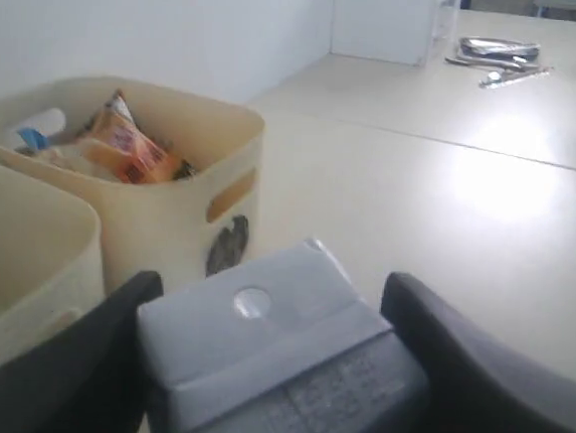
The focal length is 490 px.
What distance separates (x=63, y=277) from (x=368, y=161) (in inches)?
19.93

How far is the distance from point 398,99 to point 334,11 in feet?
1.190

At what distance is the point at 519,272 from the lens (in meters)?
0.493

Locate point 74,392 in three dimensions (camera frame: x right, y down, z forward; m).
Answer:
(-0.029, 0.024, 0.069)

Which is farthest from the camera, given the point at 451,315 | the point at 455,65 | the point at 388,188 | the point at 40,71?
the point at 455,65

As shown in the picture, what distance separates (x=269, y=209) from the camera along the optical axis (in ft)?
1.909

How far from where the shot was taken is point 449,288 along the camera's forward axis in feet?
1.546

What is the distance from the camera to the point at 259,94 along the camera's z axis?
938 mm

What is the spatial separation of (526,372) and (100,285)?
10.36 inches

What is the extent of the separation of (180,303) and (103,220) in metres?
0.273

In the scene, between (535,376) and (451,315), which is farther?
(451,315)

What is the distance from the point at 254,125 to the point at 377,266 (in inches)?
7.25

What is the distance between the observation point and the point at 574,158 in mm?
707

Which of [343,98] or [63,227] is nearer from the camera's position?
[63,227]

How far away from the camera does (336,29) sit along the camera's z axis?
117.1 cm

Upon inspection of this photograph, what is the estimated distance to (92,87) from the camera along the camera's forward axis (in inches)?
20.31

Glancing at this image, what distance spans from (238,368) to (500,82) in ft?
3.513

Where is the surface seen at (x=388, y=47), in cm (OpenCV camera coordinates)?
(23.1, -38.7, 113.1)

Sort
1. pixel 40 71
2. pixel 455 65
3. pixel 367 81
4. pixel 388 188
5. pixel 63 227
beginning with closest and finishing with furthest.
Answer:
pixel 63 227, pixel 40 71, pixel 388 188, pixel 367 81, pixel 455 65

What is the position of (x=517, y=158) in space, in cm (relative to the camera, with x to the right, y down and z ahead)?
(32.2, -8.2, 70.6)

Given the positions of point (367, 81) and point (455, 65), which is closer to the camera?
point (367, 81)

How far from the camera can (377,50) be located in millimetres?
1148

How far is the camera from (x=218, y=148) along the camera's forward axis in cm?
49.5
